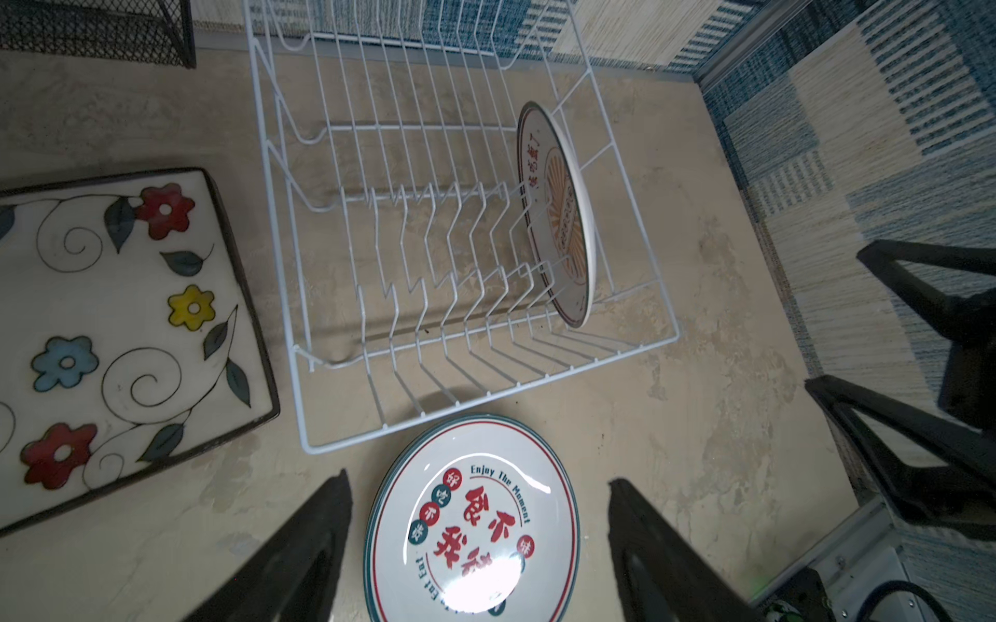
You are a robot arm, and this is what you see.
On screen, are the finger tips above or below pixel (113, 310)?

below

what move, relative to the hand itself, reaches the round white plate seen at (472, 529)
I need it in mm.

left 3 mm; down 238 mm; forward 140 mm

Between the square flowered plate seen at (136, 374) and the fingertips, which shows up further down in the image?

the fingertips

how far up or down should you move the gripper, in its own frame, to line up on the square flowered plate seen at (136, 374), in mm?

down 73 mm

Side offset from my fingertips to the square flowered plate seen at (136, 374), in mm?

left 249 mm

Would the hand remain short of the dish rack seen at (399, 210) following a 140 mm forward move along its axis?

yes

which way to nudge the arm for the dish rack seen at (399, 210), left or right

left

